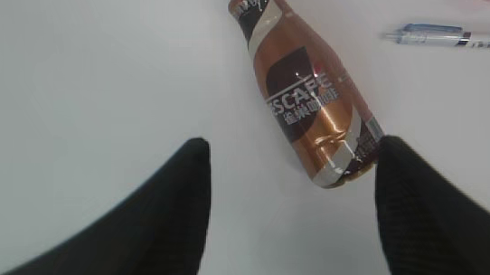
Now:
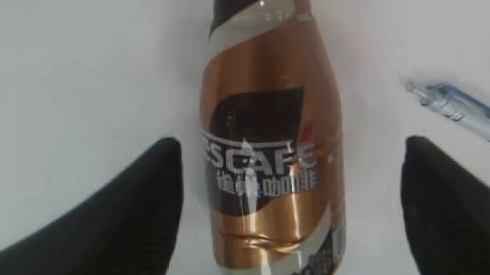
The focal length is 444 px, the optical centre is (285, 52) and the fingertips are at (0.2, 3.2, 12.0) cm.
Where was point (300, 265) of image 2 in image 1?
[352, 147]
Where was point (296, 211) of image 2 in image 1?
[333, 114]
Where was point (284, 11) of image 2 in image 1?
[276, 15]
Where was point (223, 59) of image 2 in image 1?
[258, 53]
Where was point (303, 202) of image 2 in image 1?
[335, 107]
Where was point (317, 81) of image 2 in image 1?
[311, 41]
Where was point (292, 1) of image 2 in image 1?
[279, 9]
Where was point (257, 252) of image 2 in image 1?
[321, 152]
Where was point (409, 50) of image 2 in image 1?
[372, 14]
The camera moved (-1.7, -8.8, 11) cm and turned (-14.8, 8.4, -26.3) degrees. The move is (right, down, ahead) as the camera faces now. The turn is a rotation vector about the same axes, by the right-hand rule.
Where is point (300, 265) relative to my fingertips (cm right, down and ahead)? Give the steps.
Match in image 1: (352, 147)
Lens distortion: small
Corrected for the turn = (352, 147) rotated by (14.8, -8.4, 26.3) degrees = (266, 39)
Parallax in y = 39 - 265 = -226 px
Pixels from centre = 39 - 52 = -13 px
Depth = (focal length * move down - pixels from centre * move ahead) / parallax = (444 * (-8.8) - (-13) * 11) / (-226) = (-3907.2 - (-143)) / (-226) = -3764.2 / (-226) = 16.7 cm
Right of the camera = (x - centre x) * depth / focal length = (300 - 285) * 16.7 / 444 = 0.6 cm
Down from the camera = (y - centre y) * depth / focal length = (265 - 52) * 16.7 / 444 = 8.0 cm
From the fingertips = (right, down, depth) - fingertips = (0.6, 8.0, 16.7) - (0.2, 3.2, 12.0) = (0.4, 4.8, 4.7) cm
Would closing now pinch that exact spot? no
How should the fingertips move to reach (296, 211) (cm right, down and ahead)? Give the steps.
Match in image 1: (333, 114)
Lens distortion: small
Corrected for the turn = (333, 114) rotated by (14.8, -8.4, 26.3) degrees = (263, 2)
Parallax in y = 2 - 211 = -209 px
Pixels from centre = 2 - 52 = -50 px
Depth = (focal length * move down - pixels from centre * move ahead) / parallax = (444 * (-8.8) - (-50) * 11) / (-209) = (-3907.2 - (-550)) / (-209) = -3357.2 / (-209) = 16.1 cm
Right of the camera = (x - centre x) * depth / focal length = (296 - 285) * 16.1 / 444 = 0.4 cm
Down from the camera = (y - centre y) * depth / focal length = (211 - 52) * 16.1 / 444 = 5.8 cm
From the fingertips = (right, down, depth) - fingertips = (0.4, 5.8, 16.1) - (0.2, 3.2, 12.0) = (0.2, 2.6, 4.1) cm
Would closing now pinch that exact spot? no
